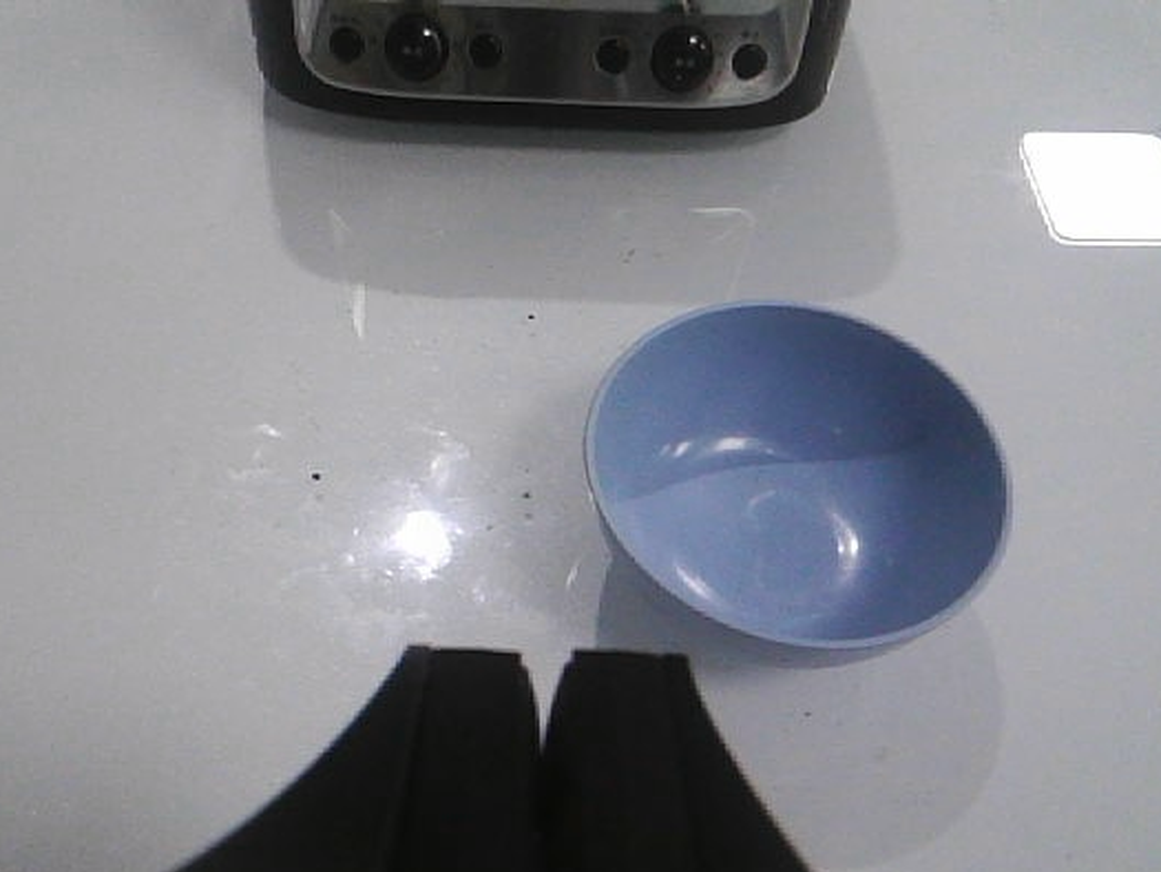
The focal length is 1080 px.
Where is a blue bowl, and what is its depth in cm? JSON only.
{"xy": [790, 465], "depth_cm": 40.6}
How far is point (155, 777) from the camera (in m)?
0.333
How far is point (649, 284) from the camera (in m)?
0.463
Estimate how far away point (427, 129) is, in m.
0.513
